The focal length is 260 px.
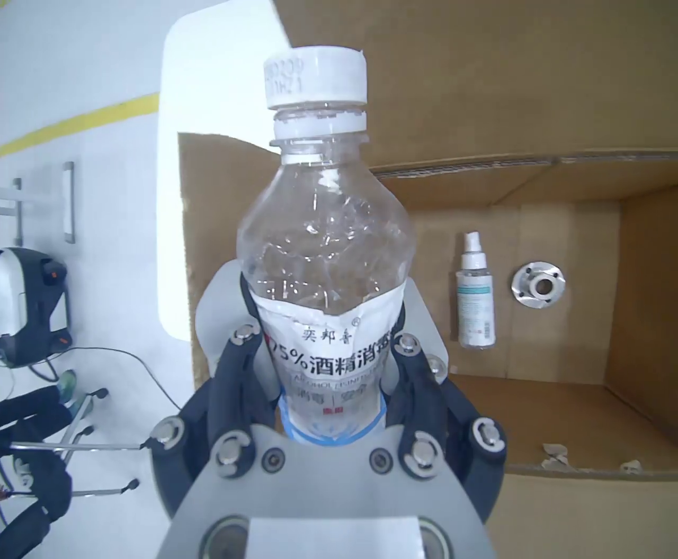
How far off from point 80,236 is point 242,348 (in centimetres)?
197.4

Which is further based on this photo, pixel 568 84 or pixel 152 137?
pixel 152 137

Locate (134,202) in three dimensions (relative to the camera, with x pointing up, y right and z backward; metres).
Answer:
(0.415, -1.020, -1.272)

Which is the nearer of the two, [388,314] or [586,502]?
[388,314]

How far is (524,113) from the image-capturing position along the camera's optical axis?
145mm

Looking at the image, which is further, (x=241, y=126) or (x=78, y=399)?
(x=78, y=399)

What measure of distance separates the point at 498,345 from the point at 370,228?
1.079ft

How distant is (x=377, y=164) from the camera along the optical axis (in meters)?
0.192

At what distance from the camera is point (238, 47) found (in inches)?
15.09

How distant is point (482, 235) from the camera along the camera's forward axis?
0.313 m

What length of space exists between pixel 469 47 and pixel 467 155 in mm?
69

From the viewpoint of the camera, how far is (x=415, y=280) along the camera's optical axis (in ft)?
1.119

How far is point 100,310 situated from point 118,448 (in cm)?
75.6

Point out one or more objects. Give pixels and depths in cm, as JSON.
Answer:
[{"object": "sprayer", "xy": [476, 297], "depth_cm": 28.3}]

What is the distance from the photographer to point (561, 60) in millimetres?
112

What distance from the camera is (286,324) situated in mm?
85

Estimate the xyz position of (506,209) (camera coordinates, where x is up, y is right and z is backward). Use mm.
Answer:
(88, 214, -301)

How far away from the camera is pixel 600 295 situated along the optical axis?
0.919ft
